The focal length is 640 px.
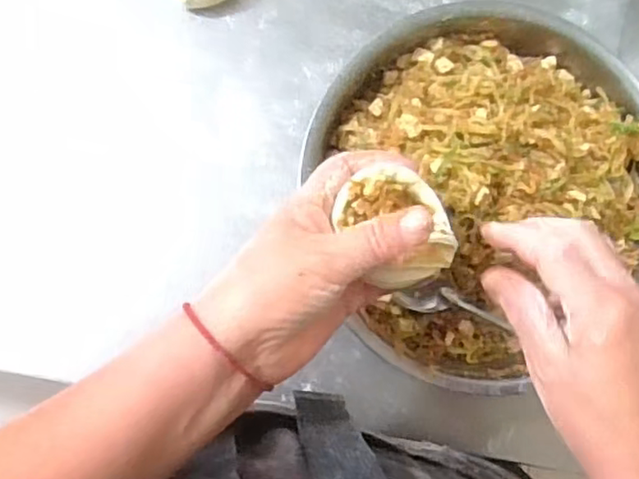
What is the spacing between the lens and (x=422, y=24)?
44.2 cm

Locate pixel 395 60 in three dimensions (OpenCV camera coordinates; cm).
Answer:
(5.5, -12.3, 46.0)

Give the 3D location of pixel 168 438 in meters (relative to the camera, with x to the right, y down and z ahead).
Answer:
(-0.068, 0.092, 0.292)

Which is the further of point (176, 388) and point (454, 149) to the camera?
point (454, 149)

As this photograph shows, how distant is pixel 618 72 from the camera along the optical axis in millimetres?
442

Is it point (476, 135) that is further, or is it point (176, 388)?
point (476, 135)

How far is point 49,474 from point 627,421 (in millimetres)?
258

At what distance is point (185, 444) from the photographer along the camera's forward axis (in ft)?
0.988

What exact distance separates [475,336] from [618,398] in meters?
0.174

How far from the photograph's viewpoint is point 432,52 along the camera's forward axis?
0.453m

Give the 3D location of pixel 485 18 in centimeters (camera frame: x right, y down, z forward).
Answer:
(11.7, -15.1, 45.2)

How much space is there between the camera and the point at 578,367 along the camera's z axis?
0.290 m

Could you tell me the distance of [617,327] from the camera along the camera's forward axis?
0.284 m

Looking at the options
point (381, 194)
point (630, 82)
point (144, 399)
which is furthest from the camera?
point (630, 82)

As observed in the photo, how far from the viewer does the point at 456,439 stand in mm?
486

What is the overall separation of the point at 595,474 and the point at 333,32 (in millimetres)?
375

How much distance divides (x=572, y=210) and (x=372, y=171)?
6.43 inches

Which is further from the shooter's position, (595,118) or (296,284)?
(595,118)

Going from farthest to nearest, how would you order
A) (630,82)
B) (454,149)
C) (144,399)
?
(630,82) → (454,149) → (144,399)

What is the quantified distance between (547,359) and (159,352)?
0.184 m

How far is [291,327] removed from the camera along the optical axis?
300mm

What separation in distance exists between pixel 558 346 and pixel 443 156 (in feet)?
0.497

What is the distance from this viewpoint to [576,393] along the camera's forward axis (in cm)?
28.9
